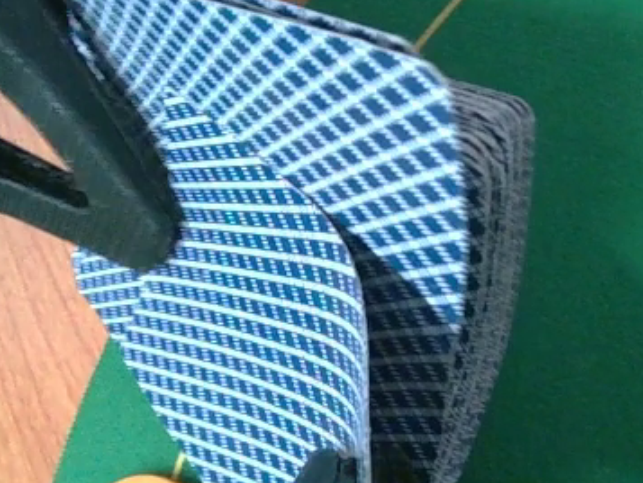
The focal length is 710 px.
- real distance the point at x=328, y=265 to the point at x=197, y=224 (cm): 3.1
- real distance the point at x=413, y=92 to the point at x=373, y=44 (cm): 0.8
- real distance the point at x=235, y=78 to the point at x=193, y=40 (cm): 0.8
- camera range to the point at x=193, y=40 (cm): 10.6
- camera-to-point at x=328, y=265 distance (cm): 10.5
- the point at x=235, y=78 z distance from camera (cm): 10.6
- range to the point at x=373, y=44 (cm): 8.8
